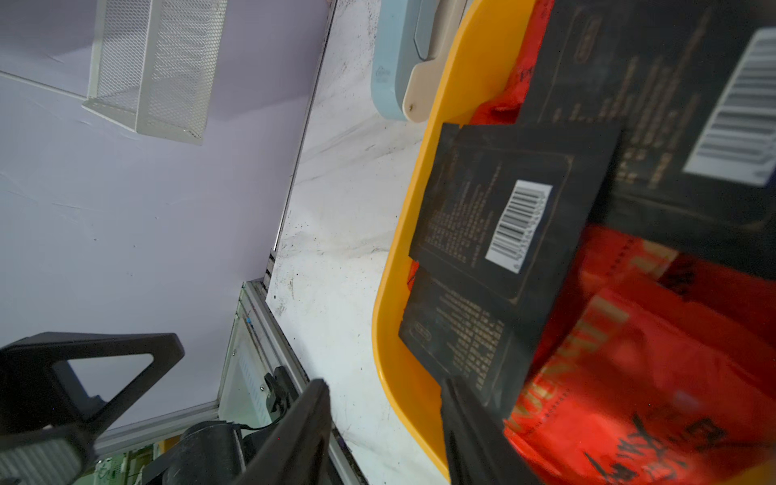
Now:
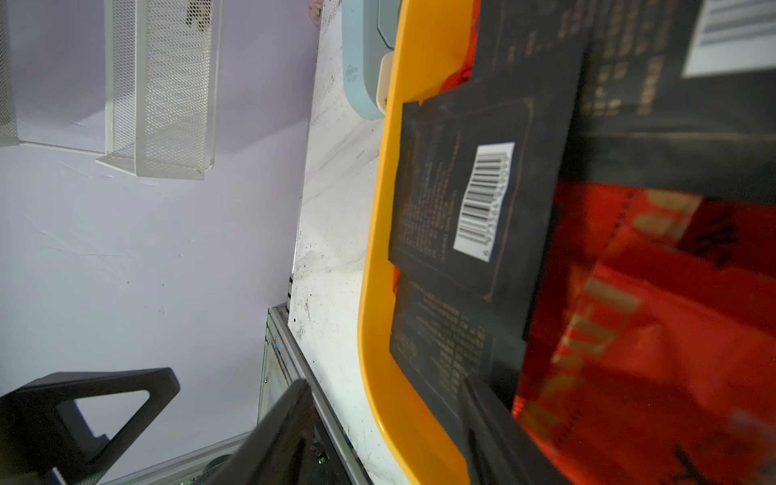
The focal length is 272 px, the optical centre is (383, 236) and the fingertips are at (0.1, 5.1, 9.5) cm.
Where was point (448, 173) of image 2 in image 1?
[485, 195]
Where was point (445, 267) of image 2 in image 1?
[474, 272]
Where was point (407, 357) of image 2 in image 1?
[420, 341]
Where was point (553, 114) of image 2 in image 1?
[589, 174]
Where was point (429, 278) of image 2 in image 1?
[454, 278]
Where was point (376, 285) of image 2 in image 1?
[395, 277]
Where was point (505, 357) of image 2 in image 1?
[519, 347]
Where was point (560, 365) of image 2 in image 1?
[561, 355]
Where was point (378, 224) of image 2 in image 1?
[406, 224]
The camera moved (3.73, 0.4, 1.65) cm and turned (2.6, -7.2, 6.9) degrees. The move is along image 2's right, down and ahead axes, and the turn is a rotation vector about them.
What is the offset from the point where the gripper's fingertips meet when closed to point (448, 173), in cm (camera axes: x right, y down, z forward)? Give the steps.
In image 1: (485, 195)
Lens distortion: small
Corrected for the turn = (485, 195) rotated by (-2.6, 7.2, -6.9) degrees = (520, 191)
Disparity in x = 520 - 448 = 72 px
Pixels from centre = 520 - 383 = 137 px
Depth = (focal length * move right - pixels from centre * move ahead) / disparity = (272 * 3.73 - 137 * 1.65) / 72 = (1014.56 - 226.05) / 72 = 788.51 / 72 = 11.0 cm
Right of the camera = (x - centre x) * depth / focal length = (448 - 383) * 11.0 / 272 = 2.6 cm
Down from the camera = (y - centre y) * depth / focal length = (173 - 236) * 11.0 / 272 = -2.5 cm
From the fingertips = (right, down, depth) - fingertips = (2.6, -2.5, 11.0) - (0.1, 5.1, 9.5) = (2.5, -7.6, 1.5) cm
Is that point where the fingertips would close? no
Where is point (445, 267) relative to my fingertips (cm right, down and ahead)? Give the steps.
In image 1: (474, 272)
Lens distortion: small
Corrected for the turn = (474, 272) rotated by (-2.6, 7.2, -6.9) degrees = (519, 273)
Disparity in x = 519 - 445 = 74 px
Pixels from centre = 519 - 383 = 136 px
Depth = (focal length * move right - pixels from centre * move ahead) / disparity = (272 * 3.73 - 136 * 1.65) / 74 = (1014.56 - 224.4) / 74 = 790.16 / 74 = 10.7 cm
Right of the camera = (x - centre x) * depth / focal length = (445 - 383) * 10.7 / 272 = 2.4 cm
Down from the camera = (y - centre y) * depth / focal length = (267 - 236) * 10.7 / 272 = 1.2 cm
From the fingertips = (right, down, depth) - fingertips = (2.4, 1.2, 10.7) - (0.1, 5.1, 9.5) = (2.3, -3.9, 1.2) cm
Is that point where the fingertips would close? no
